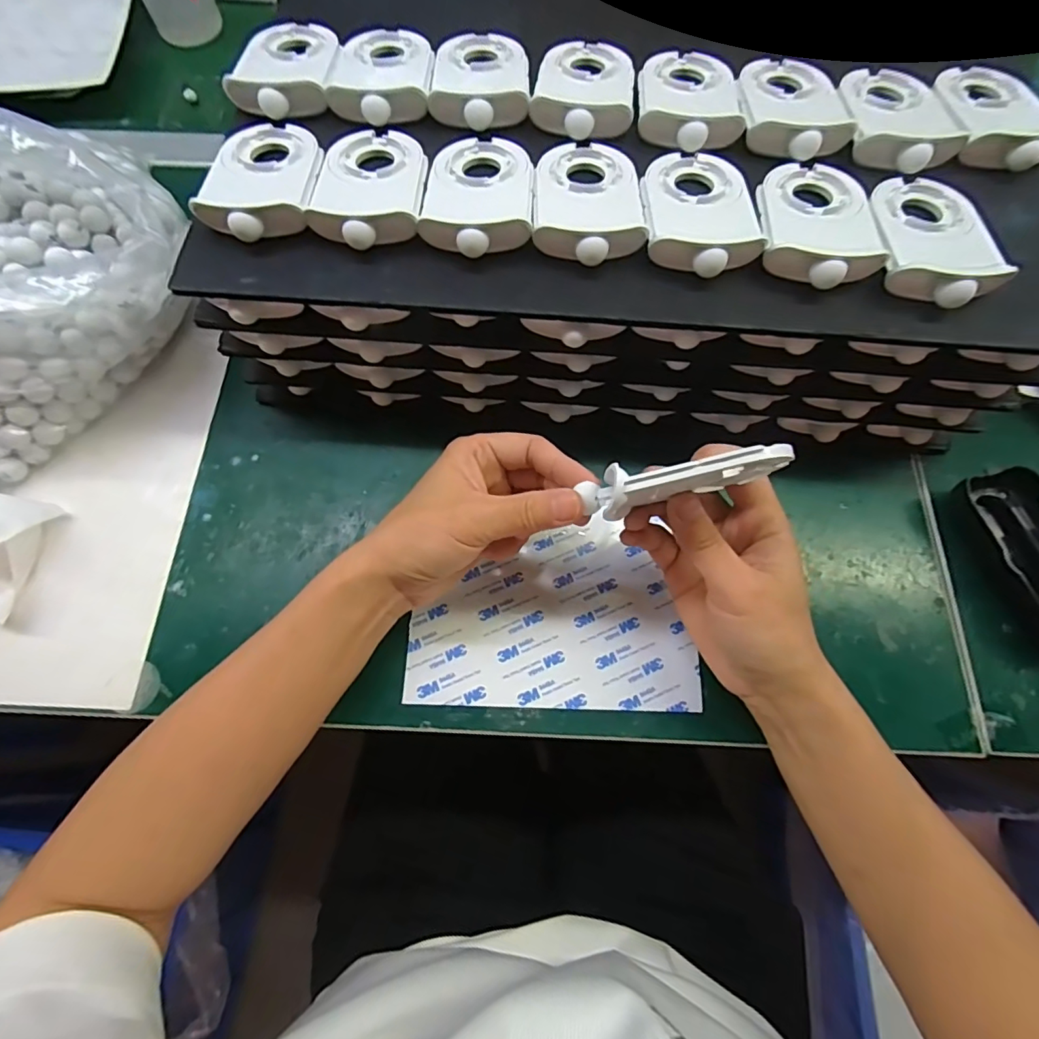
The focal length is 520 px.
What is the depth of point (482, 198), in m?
0.27
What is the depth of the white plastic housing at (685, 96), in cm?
30.2
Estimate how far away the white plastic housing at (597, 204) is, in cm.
27.8
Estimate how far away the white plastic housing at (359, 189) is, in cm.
28.3
